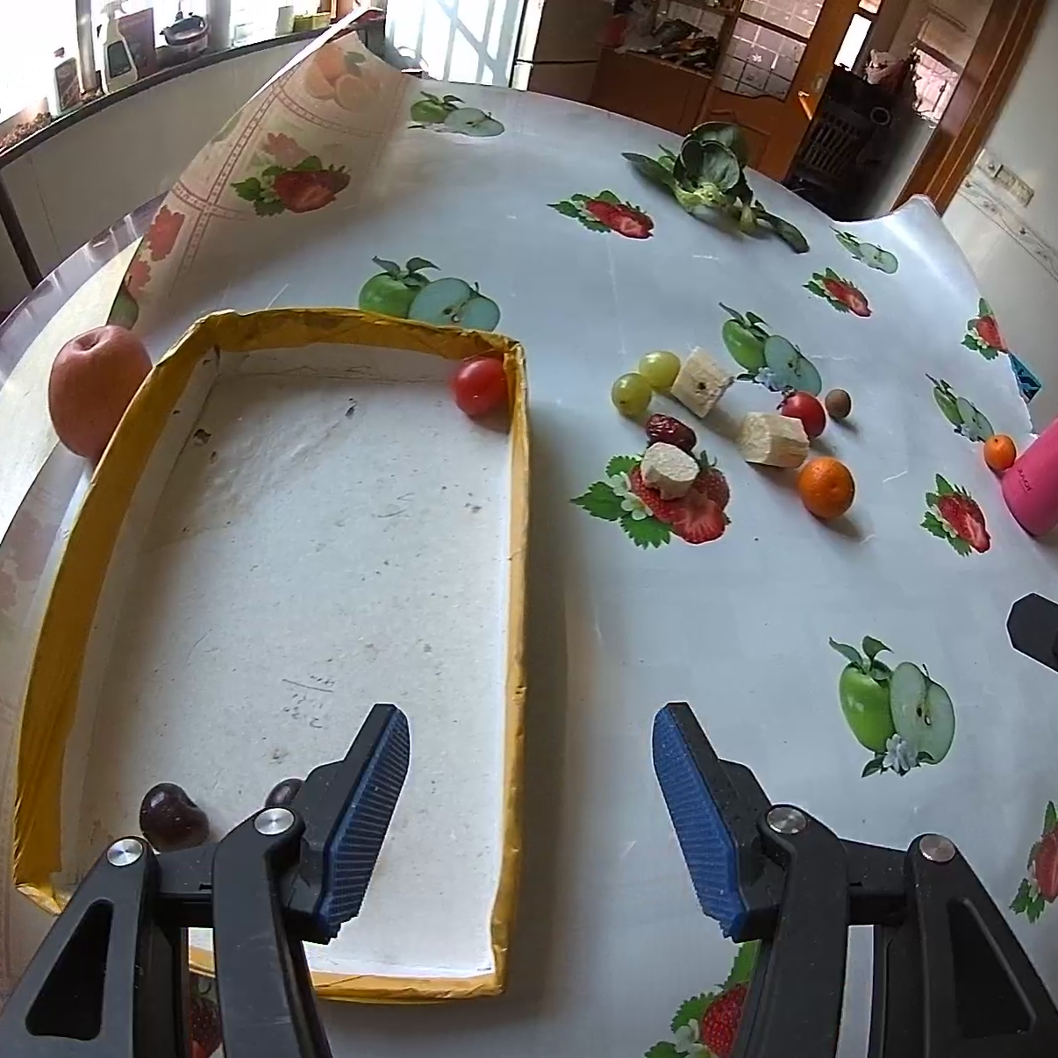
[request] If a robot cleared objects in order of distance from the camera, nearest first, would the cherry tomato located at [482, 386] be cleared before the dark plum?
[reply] No
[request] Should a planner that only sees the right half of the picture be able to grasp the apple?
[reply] No
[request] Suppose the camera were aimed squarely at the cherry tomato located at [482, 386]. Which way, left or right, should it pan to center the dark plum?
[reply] Left
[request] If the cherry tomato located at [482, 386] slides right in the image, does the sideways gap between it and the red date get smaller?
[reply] Yes
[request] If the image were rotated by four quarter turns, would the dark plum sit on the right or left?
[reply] Left
